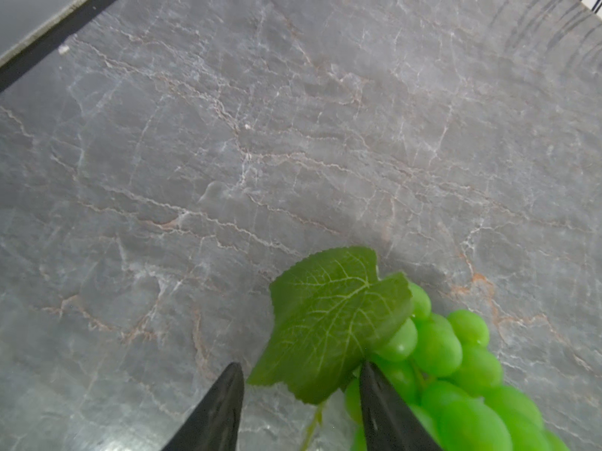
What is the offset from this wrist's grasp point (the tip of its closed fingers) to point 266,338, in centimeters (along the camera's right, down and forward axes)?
(-1.7, 0.0, 3.0)

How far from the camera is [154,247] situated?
122 mm

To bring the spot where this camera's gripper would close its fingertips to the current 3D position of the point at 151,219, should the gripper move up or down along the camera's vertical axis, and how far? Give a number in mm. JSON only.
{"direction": "up", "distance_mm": 55}

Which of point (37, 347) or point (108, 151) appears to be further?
point (108, 151)

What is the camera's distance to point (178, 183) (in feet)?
0.429

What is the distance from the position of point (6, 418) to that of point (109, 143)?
115mm

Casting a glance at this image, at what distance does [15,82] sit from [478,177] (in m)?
0.266

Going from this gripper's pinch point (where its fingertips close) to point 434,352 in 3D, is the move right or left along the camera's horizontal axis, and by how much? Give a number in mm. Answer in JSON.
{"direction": "right", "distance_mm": 51}

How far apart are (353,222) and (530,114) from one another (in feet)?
0.566

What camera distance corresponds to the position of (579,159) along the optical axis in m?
0.194

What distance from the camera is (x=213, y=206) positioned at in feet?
0.432

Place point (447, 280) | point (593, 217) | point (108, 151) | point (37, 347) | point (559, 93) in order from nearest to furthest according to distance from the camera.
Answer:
point (37, 347) < point (108, 151) < point (447, 280) < point (593, 217) < point (559, 93)

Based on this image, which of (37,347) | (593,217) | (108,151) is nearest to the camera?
(37,347)

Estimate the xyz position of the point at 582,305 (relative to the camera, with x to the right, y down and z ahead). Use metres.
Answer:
(0.189, 0.050, 0.165)

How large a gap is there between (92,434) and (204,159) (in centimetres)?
12.3

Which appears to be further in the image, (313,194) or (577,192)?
(577,192)

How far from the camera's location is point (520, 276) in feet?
0.526

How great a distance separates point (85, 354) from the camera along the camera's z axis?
0.108 metres

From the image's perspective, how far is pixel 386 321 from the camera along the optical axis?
0.088 meters

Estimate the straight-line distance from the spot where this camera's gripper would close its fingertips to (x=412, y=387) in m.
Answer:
0.044

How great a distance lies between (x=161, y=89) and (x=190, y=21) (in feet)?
0.151

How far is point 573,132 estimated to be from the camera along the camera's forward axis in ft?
0.653

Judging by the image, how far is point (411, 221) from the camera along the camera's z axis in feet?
0.501

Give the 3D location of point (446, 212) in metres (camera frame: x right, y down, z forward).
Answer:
(0.092, -0.008, 0.159)

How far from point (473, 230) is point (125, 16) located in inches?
9.37

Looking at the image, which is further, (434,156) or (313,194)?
(434,156)

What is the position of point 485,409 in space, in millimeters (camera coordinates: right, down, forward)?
(58, 54, 77)
